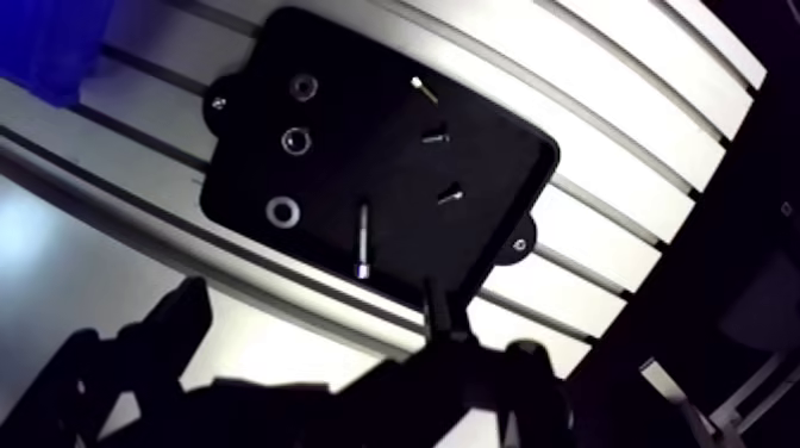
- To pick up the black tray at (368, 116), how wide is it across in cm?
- Roughly 15.0 centimetres.
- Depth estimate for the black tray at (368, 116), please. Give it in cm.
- I'd say 27.7 centimetres.
